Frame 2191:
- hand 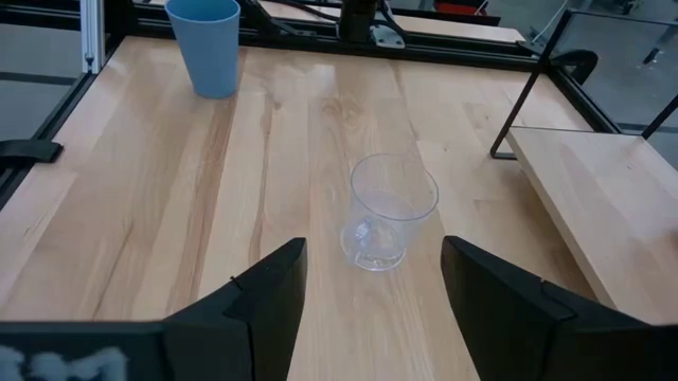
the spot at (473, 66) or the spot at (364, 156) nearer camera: the spot at (364, 156)
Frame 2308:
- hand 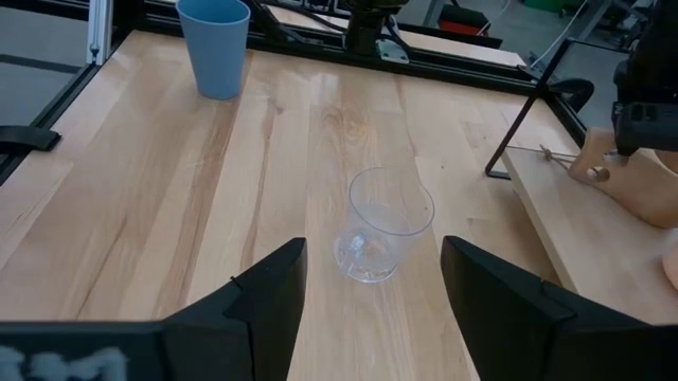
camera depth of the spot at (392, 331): 29.0 centimetres
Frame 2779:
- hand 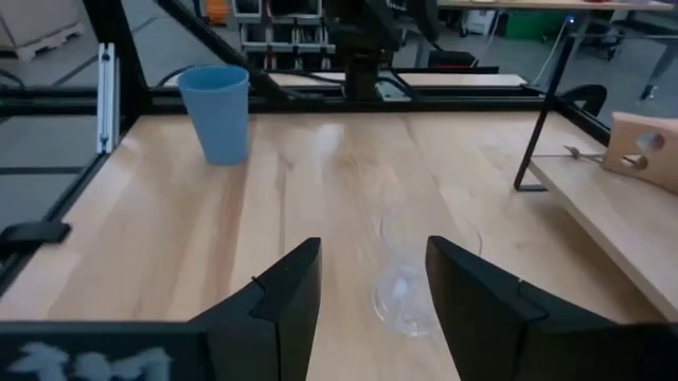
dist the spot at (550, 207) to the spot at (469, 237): 12.4 centimetres
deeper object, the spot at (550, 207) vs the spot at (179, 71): the spot at (179, 71)
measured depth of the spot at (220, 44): 49.1 centimetres
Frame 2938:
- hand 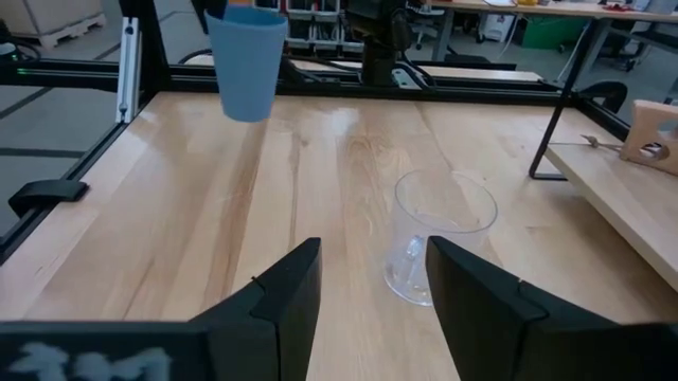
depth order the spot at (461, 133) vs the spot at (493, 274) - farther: the spot at (461, 133)
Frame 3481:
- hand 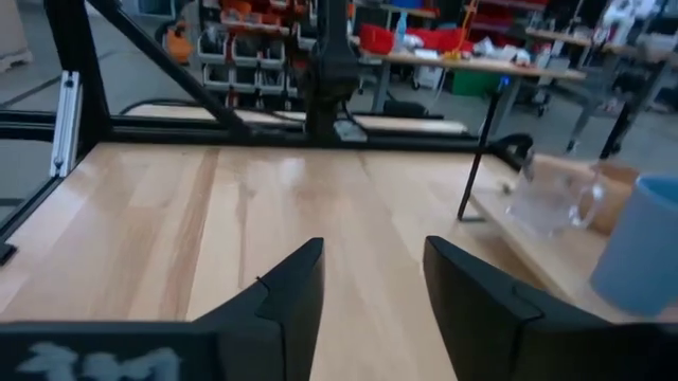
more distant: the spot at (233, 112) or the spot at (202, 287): the spot at (233, 112)
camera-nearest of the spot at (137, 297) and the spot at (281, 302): the spot at (281, 302)
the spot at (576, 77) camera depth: 249.6 centimetres
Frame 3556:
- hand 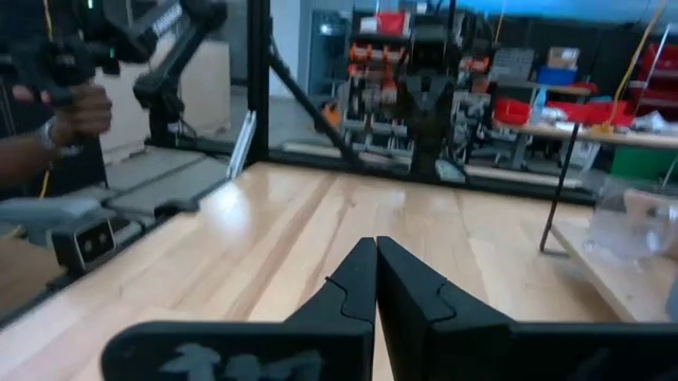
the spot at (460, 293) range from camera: 6.8 centimetres
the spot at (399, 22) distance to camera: 227.7 centimetres
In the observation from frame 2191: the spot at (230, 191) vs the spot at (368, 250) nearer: the spot at (368, 250)
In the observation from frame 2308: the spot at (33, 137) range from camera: 33.9 centimetres
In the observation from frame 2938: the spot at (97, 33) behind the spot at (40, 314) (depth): 332.6 centimetres
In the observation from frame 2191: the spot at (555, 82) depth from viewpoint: 60.3 centimetres
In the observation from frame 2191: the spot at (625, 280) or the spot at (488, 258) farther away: the spot at (625, 280)
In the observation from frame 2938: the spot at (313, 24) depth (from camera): 195.9 centimetres
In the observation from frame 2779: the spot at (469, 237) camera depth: 35.7 centimetres
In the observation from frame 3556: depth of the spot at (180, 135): 80.2 centimetres
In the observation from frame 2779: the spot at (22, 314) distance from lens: 26.9 centimetres
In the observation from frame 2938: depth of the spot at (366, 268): 29.3 centimetres
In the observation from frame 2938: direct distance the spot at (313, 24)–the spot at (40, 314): 201.5 centimetres
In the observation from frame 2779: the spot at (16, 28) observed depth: 291.1 centimetres
